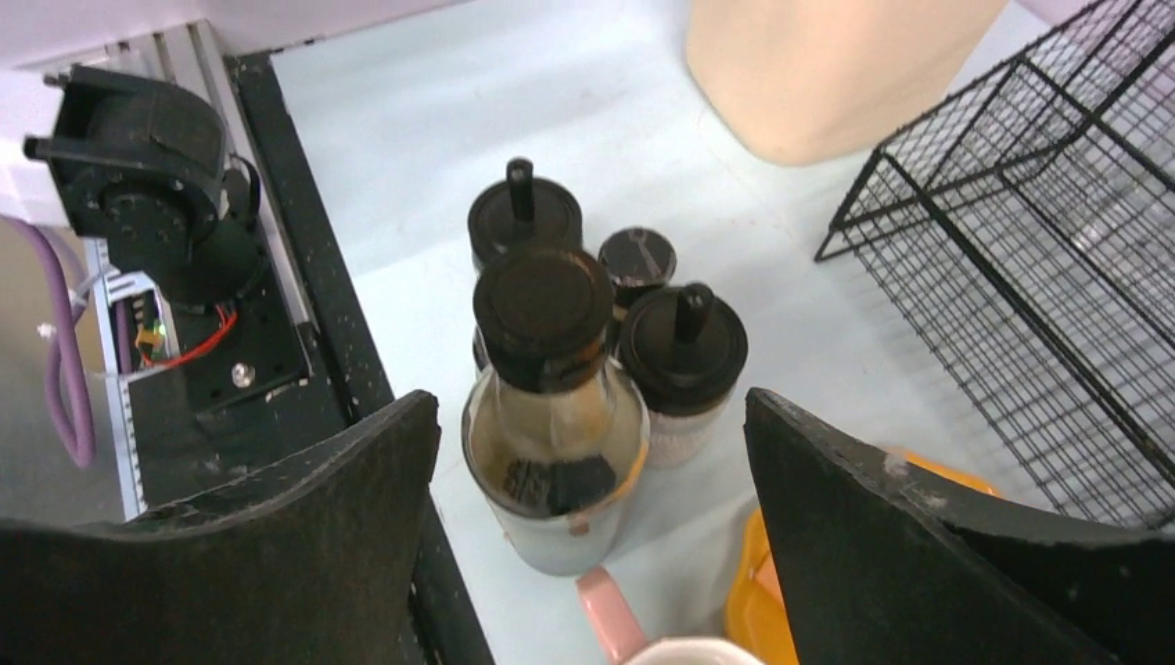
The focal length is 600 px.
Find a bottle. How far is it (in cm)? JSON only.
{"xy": [556, 416], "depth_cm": 15.5}
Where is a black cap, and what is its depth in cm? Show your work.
Position in the image: (683, 333)
Endpoints: (652, 292), (717, 401)
Size in pixels = √((717 − 652)² + (401 − 292)²) = 127 px
Real size ≈ 6.2 cm
Depth = focal length × real size ÷ size in pixels = 600 × 6.2 ÷ 127 = 29.3 cm
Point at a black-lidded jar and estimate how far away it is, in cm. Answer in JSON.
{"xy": [638, 256], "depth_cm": 31.0}
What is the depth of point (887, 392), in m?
0.390
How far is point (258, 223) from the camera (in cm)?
43.8
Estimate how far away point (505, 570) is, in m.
0.335
